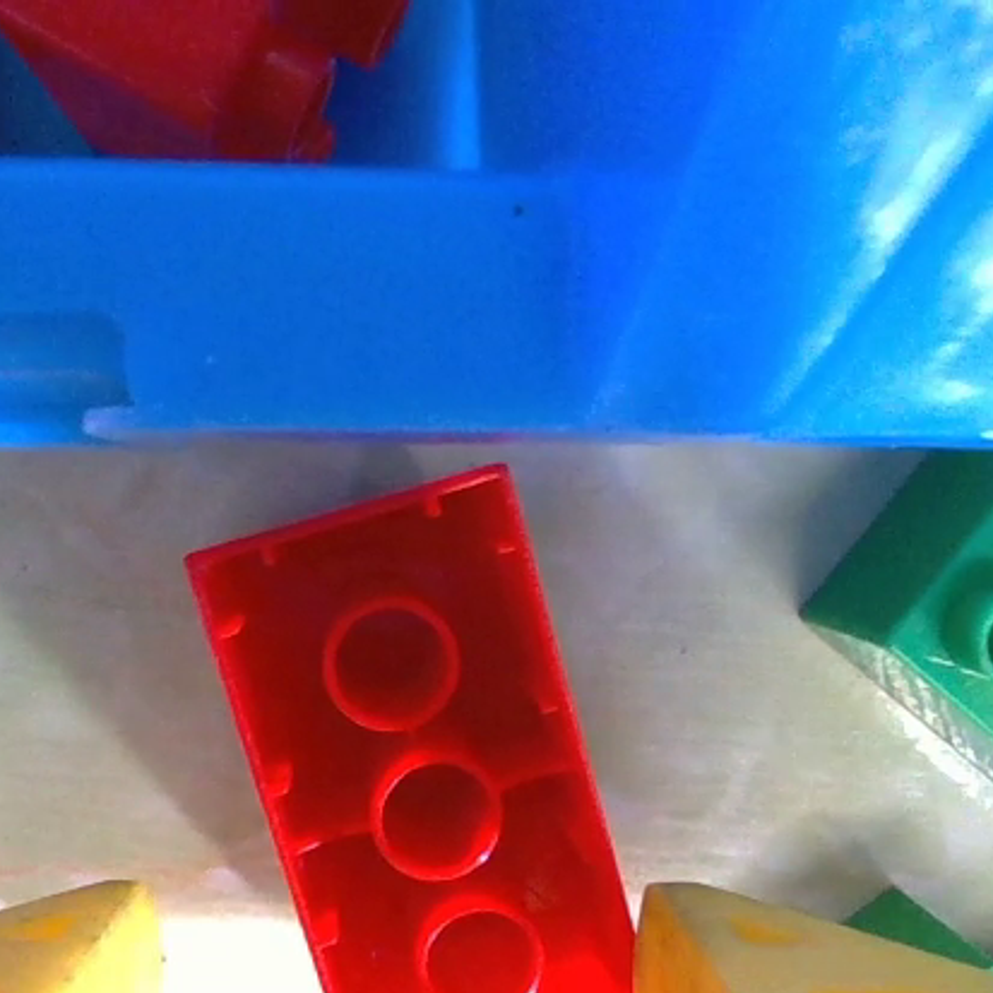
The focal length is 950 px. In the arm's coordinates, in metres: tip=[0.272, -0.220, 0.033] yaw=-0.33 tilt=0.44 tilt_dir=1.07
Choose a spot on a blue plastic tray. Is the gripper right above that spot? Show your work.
Blue plastic tray: at (857, 222)
Going straight down, the gripper lands at: (395, 871)
Gap right in the picture: about 0.016 m
Gap up in the picture: about 0.049 m
Picture right, in the arm's axes = (cos(yaw), sin(yaw)) = (cos(-0.33), sin(-0.33)) = (0.946, -0.324)
Picture up, in the arm's axes = (-sin(yaw), cos(yaw)) = (0.324, 0.946)
Move = gap right * picture right + gap up * picture up = 0.016 * (0.946, -0.324) + 0.049 * (0.324, 0.946) = (0.031, 0.041) m
New position = tip + move = (0.272, -0.220) + (0.031, 0.041) = (0.303, -0.179) m
Distance to move = sqrt(0.031^2 + 0.041^2) = 0.051 m
Lined up (within 0.02 m)? 0.051 >= 0.02, so no
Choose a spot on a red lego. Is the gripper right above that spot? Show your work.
Red lego: at (381, 638)
Going straight down, the gripper lands at: (395, 871)
Gap right in the picture: about -0.001 m
Gap up in the picture: about 0.025 m
Picture right, in the arm's axes = (cos(yaw), sin(yaw)) = (cos(-0.33), sin(-0.33)) = (0.946, -0.324)
Picture up, in the arm's axes = (-sin(yaw), cos(yaw)) = (0.324, 0.946)
Move = gap right * picture right + gap up * picture up = -0.001 * (0.946, -0.324) + 0.025 * (0.324, 0.946) = (0.007, 0.024) m
New position = tip + move = (0.272, -0.220) + (0.007, 0.024) = (0.279, -0.196) m
Distance to move = sqrt(0.007^2 + 0.024^2) = 0.025 m
Lined up (within 0.02 m)? 0.025 >= 0.02, so no
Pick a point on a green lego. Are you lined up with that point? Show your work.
Green lego: at (991, 599)
Going straight down, the gripper lands at: (395, 871)
Gap right in the picture: about 0.059 m
Gap up in the picture: about 0.028 m
Picture right, in the arm's axes = (cos(yaw), sin(yaw)) = (cos(-0.33), sin(-0.33)) = (0.946, -0.324)
Picture up, in the arm's axes = (-sin(yaw), cos(yaw)) = (0.324, 0.946)
Move = gap right * picture right + gap up * picture up = 0.059 * (0.946, -0.324) + 0.028 * (0.324, 0.946) = (0.065, 0.007) m
New position = tip + move = (0.272, -0.220) + (0.065, 0.007) = (0.337, -0.213) m
Distance to move = sqrt(0.065^2 + 0.007^2) = 0.065 m
Lined up (within 0.02 m)? 0.065 >= 0.02, so no
